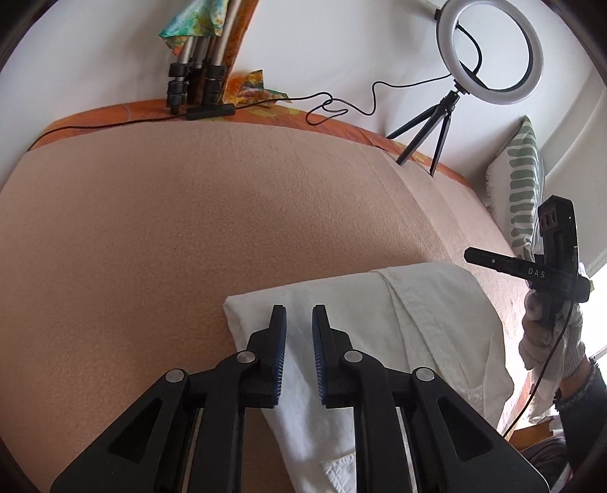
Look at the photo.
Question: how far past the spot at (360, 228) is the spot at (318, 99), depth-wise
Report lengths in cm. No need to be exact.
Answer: Approx. 12 cm

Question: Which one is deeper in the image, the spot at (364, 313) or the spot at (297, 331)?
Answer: The spot at (364, 313)

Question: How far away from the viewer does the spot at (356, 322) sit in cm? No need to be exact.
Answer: Approx. 14 cm

